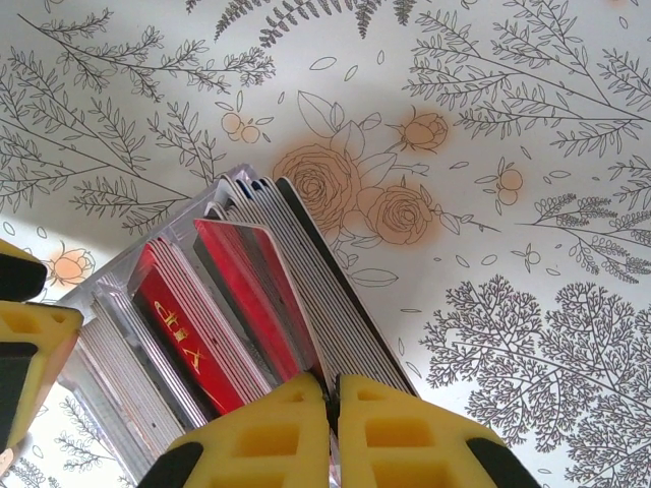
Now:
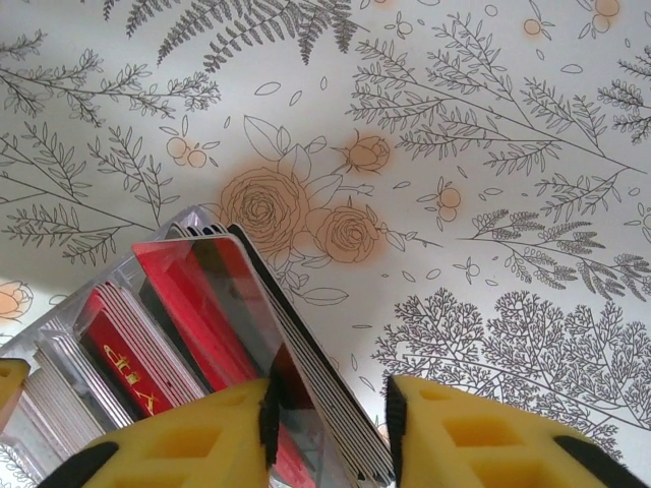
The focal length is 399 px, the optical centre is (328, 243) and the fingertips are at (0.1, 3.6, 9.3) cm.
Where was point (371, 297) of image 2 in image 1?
[422, 281]
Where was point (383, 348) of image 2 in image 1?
[432, 334]
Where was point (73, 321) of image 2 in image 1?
[128, 279]
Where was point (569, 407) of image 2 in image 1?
[635, 411]
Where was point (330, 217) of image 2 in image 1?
[382, 196]
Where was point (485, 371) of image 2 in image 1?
[541, 366]
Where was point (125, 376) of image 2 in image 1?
[173, 333]
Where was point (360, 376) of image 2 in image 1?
[407, 361]
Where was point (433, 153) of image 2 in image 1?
[495, 131]
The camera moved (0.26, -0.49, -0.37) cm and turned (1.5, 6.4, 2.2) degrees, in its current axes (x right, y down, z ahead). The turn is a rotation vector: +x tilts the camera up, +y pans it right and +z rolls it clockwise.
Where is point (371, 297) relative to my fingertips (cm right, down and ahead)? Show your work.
Same point in image 1: (422, 281)
Lens distortion: small
With the camera's turn undone = (422, 281) rotated by (-1.5, -6.4, -2.2) degrees = (378, 288)
Disparity in y = 288 - 297 = -9 px, too small to triangulate
Depth ~ 18.7 cm
Right of the camera = (x - centre x) * depth / focal length = (371 - 328) * 18.7 / 399 = 2.0 cm
Down from the camera = (y - centre y) * depth / focal length = (297 - 243) * 18.7 / 399 = 2.5 cm
From the fingertips = (right, down, depth) - fingertips = (2.0, 2.5, 18.7) - (0.1, 3.6, 9.3) = (1.9, -1.1, 9.4) cm
Between the fingers? no
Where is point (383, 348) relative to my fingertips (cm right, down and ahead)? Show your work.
Same point in image 1: (432, 334)
Lens distortion: small
With the camera's turn undone = (432, 334) rotated by (-1.5, -6.4, -2.2) degrees = (390, 340)
Disparity in y = 340 - 348 = -8 px, too small to triangulate
Depth ~ 18.7 cm
Right of the camera = (x - centre x) * depth / focal length = (383 - 328) * 18.7 / 399 = 2.6 cm
Down from the camera = (y - centre y) * depth / focal length = (348 - 243) * 18.7 / 399 = 4.9 cm
From the fingertips = (right, down, depth) - fingertips = (2.6, 4.9, 18.7) - (0.1, 3.6, 9.3) = (2.5, 1.3, 9.4) cm
Between the fingers? no
